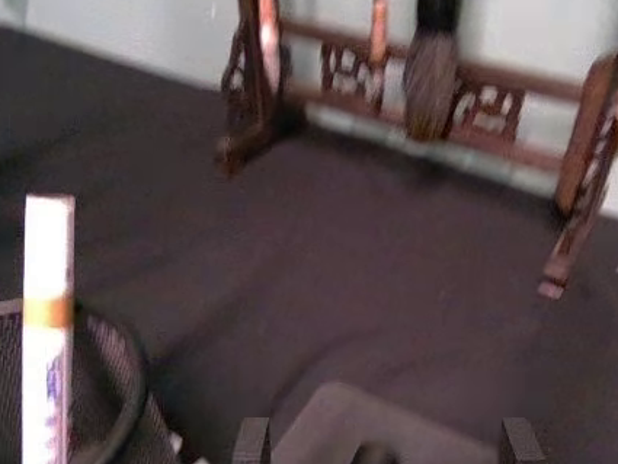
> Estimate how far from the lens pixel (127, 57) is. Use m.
0.64 m
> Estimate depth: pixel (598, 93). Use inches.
11 in
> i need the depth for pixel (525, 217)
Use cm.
38 cm
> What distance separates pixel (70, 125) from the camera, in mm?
520 mm
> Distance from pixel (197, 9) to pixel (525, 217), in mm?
351 mm
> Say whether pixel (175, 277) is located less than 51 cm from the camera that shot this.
yes
